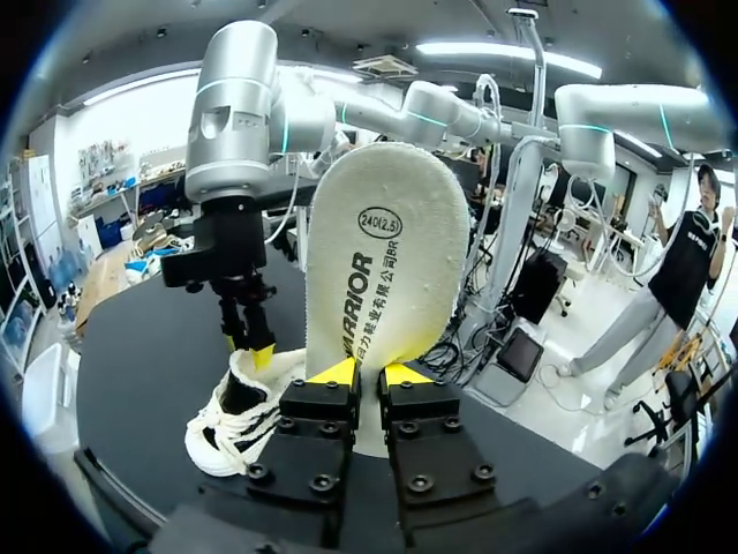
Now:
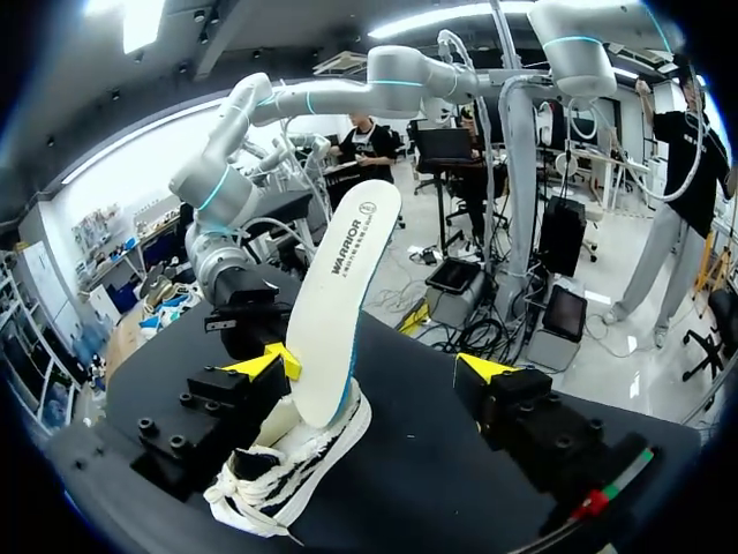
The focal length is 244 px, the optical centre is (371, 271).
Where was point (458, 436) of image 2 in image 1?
hidden
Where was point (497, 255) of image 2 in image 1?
[472, 287]
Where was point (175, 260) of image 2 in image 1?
[175, 212]
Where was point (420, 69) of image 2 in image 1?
[451, 111]
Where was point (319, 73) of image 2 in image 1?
[359, 68]
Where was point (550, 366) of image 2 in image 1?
[495, 398]
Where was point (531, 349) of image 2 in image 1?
[480, 379]
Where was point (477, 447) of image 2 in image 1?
hidden
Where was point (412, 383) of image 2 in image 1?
hidden
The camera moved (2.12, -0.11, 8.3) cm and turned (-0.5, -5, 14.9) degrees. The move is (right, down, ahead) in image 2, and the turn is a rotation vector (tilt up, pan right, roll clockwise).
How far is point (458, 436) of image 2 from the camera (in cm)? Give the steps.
Match in image 1: hidden, so can't triangulate
Depth by eye ≈ 21.9 cm
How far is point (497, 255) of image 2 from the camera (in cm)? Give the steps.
Match in image 1: (472, 287)
Lens distortion: too large to triangulate
Depth by eye ≈ 115.4 cm
